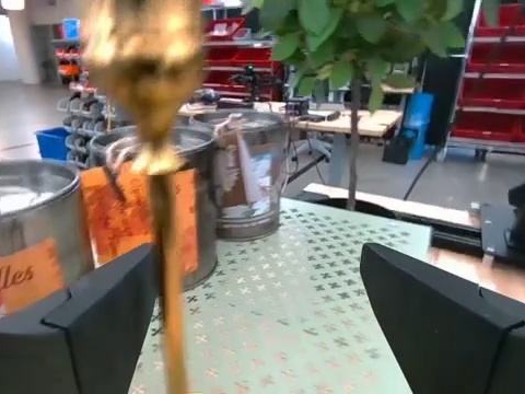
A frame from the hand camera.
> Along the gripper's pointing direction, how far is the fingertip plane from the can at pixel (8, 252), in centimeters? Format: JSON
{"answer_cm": 0.7}
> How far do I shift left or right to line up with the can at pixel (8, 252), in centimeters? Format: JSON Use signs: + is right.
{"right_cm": -8.4}
